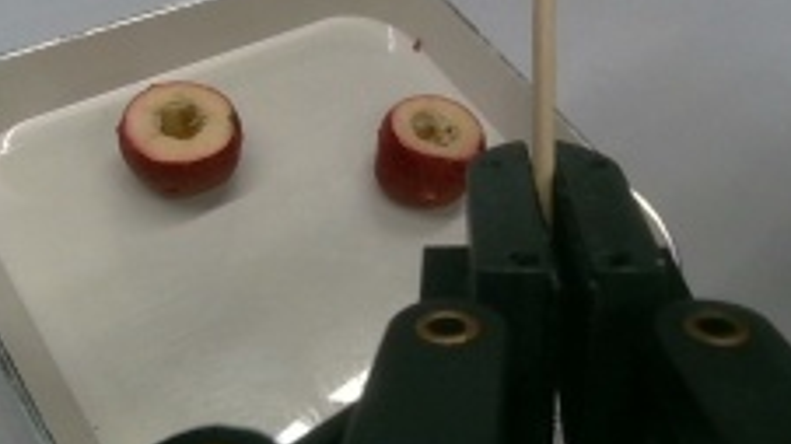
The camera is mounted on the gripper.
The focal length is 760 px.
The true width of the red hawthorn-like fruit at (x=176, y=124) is 1 inch.
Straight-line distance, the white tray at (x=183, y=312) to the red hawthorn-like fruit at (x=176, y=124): 2 inches.
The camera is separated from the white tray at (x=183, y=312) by 7 inches.
